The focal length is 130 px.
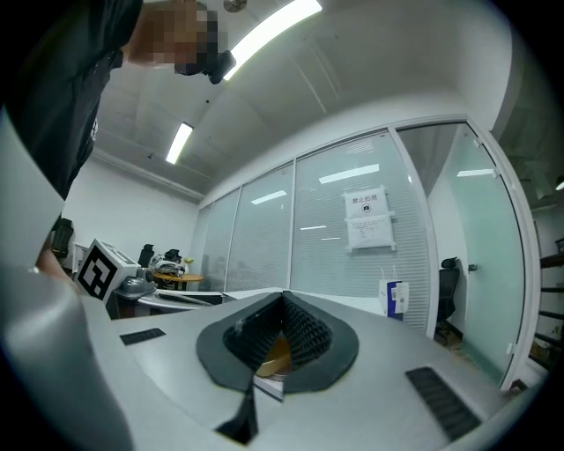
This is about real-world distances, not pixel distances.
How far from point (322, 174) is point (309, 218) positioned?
0.461 metres

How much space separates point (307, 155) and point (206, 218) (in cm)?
262.4

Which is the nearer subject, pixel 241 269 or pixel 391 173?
pixel 391 173

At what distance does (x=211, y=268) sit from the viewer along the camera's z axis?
2.162 meters

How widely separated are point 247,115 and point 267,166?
1238 millimetres

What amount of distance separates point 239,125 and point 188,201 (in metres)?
2.543

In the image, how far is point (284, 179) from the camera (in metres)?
1.575

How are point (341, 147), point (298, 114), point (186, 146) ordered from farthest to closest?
point (186, 146) > point (298, 114) > point (341, 147)

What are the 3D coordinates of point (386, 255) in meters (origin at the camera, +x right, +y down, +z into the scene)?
(0.692, 0.191, 0.757)

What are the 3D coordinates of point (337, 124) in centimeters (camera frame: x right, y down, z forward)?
(64.4, -121.0, 127.9)

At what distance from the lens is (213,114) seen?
192.1 cm

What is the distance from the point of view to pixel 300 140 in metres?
1.581

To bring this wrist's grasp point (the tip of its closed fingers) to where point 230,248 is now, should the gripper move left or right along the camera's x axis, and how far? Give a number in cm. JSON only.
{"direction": "left", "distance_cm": 77.6}

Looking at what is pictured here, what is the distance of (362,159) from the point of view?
1018 millimetres

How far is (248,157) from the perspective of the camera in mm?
2364

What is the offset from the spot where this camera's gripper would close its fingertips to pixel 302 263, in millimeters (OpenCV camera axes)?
(177, 264, 1026)

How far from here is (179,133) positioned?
1550 millimetres

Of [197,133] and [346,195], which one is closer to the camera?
[346,195]

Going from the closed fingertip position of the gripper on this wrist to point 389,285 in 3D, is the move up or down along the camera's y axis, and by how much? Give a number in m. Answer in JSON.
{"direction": "down", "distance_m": 0.246}

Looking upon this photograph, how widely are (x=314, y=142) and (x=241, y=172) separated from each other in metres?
1.466

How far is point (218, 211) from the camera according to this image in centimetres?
255.4

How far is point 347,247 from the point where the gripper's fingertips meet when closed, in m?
0.969

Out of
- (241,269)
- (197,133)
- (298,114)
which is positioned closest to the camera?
(241,269)

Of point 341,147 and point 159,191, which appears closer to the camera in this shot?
point 341,147

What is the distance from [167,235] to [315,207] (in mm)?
3707

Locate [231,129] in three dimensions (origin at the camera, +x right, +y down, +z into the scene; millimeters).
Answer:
(-1049, -1998, 2254)

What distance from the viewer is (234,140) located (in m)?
2.511
